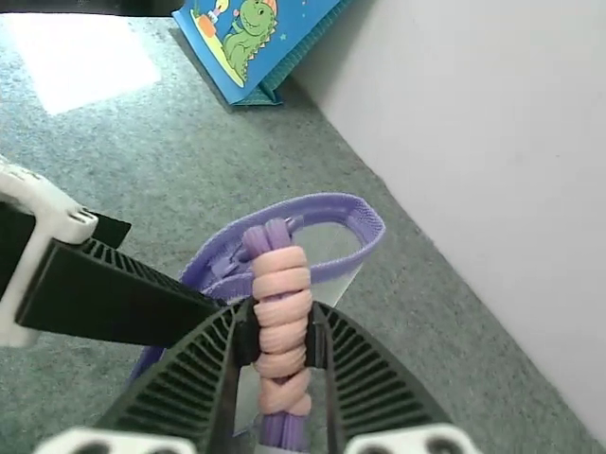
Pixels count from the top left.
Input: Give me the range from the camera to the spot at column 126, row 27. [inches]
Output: The depth of the spot at column 126, row 27 is 22.8 in.
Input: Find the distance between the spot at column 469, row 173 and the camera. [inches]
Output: The spot at column 469, row 173 sits 19.4 in from the camera.
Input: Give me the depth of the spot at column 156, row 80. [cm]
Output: Along the camera's viewing axis, the spot at column 156, row 80 is 53.6 cm out.
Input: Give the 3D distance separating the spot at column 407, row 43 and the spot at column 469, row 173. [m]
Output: The distance from the spot at column 407, row 43 to the spot at column 469, row 173 is 0.169 m.
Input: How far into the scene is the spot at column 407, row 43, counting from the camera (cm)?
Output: The distance from the camera to the spot at column 407, row 43 is 50.3 cm.
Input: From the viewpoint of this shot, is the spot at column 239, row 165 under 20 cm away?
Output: no
